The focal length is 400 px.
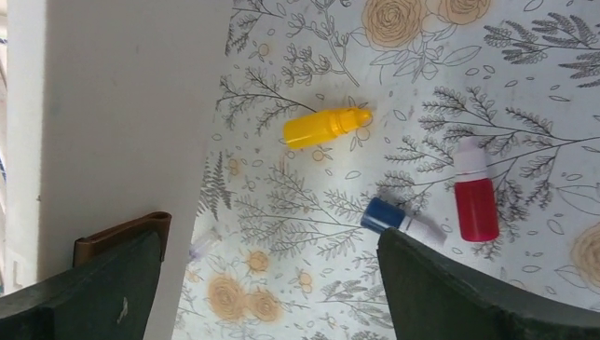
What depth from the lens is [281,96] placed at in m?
0.301

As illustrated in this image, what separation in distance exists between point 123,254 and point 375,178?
0.194 metres

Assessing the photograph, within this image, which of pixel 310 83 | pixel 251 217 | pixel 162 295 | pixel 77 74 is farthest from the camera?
pixel 251 217

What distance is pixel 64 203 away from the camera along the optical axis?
0.366 feet

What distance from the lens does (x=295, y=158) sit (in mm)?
302

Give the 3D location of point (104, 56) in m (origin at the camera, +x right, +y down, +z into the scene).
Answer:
(-0.055, -0.032, 0.111)

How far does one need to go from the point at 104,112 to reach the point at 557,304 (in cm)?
12.2

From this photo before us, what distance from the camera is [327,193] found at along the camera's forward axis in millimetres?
293

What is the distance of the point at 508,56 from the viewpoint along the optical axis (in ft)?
0.754

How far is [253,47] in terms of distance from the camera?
0.308 metres

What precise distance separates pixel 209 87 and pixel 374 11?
151 millimetres

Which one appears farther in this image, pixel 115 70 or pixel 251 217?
pixel 251 217

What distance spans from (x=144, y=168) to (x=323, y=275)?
0.199 m

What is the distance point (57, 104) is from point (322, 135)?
0.613 ft

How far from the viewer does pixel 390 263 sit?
136 mm

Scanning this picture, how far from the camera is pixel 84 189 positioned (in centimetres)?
11.6

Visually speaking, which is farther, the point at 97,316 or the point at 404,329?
the point at 404,329

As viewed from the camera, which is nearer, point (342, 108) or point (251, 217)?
point (342, 108)

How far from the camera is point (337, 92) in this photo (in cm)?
28.0

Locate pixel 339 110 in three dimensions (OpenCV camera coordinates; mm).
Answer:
(25, -39, 267)

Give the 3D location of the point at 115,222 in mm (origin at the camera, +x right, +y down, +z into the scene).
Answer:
(-62, 18, 131)

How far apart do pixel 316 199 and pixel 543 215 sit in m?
0.141

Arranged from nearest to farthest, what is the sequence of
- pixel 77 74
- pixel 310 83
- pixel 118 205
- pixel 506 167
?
1. pixel 77 74
2. pixel 118 205
3. pixel 506 167
4. pixel 310 83
